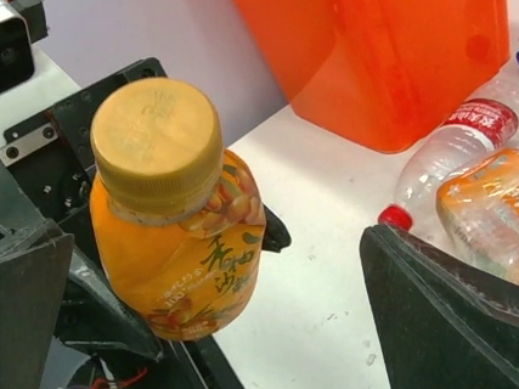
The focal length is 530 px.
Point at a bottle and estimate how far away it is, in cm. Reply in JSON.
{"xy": [176, 206], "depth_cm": 14.6}
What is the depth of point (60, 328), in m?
0.247
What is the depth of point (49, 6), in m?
0.670
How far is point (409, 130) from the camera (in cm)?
63.5
